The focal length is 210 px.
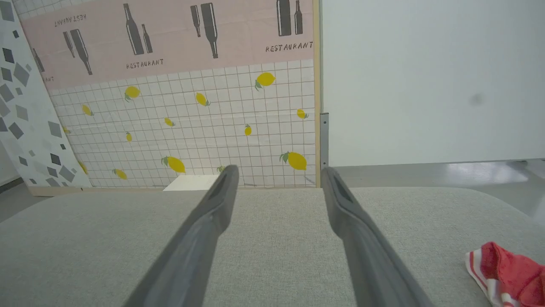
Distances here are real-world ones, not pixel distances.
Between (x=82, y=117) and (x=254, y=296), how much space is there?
1.259 meters

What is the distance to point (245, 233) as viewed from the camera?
327mm

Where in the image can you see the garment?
(506, 273)

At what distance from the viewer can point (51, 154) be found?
45.18 inches

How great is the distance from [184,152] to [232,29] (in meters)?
0.592

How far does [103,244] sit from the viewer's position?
1.075ft

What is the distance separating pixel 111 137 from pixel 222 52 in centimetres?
72.9

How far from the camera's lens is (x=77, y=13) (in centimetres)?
81.0

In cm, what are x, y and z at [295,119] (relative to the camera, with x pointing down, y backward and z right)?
(-14.2, -89.3, 10.0)

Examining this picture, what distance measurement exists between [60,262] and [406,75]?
124.8 centimetres

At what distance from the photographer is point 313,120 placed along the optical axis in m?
0.887

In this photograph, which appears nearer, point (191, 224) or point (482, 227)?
point (191, 224)

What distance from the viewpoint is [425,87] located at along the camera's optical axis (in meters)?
0.950

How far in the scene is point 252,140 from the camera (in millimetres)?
955

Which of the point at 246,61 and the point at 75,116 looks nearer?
the point at 246,61

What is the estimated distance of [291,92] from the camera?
85.4cm

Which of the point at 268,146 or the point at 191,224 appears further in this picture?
the point at 268,146

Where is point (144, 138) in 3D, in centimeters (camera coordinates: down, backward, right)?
(-7.0, -101.8, -62.1)
